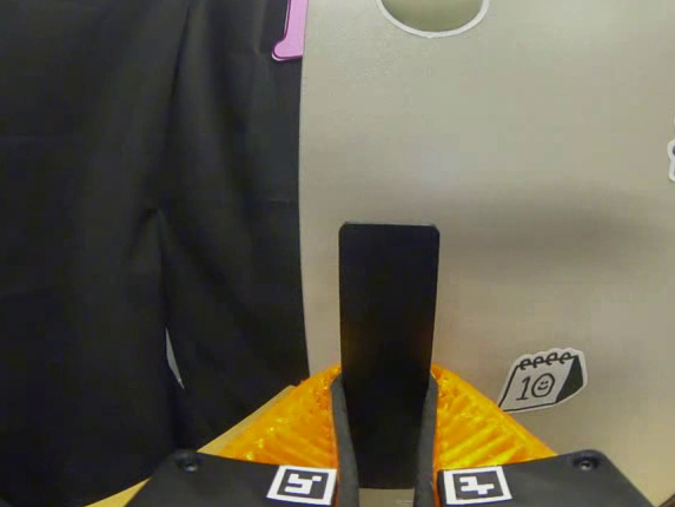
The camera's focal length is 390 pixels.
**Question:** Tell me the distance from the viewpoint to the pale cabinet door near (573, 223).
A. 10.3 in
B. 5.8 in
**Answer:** B.

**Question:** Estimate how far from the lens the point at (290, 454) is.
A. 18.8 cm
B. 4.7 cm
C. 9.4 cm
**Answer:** C.

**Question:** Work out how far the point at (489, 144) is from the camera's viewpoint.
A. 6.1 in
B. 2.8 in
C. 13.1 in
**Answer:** A.

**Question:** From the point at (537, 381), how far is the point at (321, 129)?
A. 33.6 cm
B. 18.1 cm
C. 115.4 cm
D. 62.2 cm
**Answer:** B.

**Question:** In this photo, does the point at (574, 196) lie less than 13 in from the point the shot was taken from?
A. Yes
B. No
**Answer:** A.

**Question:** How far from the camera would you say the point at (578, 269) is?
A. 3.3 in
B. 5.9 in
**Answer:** B.

